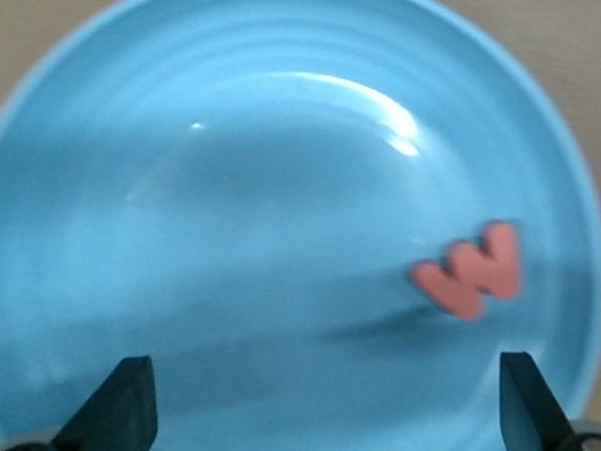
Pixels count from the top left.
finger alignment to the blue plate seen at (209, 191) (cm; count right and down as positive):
-4.0, -4.3
